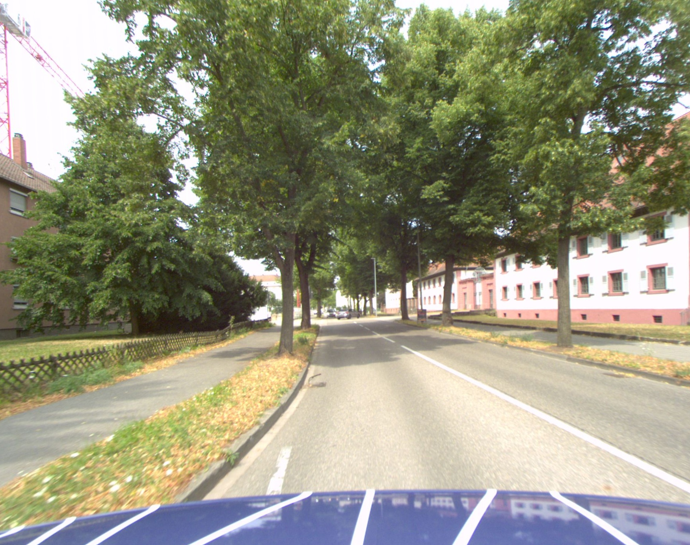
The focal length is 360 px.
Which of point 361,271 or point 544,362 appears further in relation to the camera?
point 361,271

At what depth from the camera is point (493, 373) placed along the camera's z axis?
29.0 feet

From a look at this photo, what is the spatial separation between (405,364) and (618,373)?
17.9ft

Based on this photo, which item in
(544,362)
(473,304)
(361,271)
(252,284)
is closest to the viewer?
(544,362)

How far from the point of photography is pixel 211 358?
12238 millimetres

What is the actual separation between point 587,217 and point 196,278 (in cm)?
1926

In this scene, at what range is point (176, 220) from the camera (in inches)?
357

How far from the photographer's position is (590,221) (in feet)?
32.1

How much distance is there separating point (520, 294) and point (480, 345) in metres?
24.5

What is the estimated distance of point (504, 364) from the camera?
10.3 meters

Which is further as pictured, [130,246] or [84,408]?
[130,246]

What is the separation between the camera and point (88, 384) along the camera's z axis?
24.3 ft

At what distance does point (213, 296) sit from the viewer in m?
23.8

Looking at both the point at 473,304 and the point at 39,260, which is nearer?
the point at 39,260

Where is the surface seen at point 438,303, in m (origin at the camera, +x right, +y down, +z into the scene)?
(16.84, 5.70, 62.49)

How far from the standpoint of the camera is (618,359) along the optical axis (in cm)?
895

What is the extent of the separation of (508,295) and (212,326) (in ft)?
99.6

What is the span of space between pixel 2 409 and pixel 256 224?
5.42 metres

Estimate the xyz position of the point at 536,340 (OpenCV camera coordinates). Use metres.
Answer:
(8.57, 3.04, 15.11)

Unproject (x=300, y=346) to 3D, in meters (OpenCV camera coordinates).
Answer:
(-1.74, 3.06, 14.52)

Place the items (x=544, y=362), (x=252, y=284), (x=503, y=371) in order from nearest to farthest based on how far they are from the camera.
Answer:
(x=503, y=371), (x=544, y=362), (x=252, y=284)

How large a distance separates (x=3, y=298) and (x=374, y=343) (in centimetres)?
2074

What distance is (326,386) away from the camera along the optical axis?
785cm
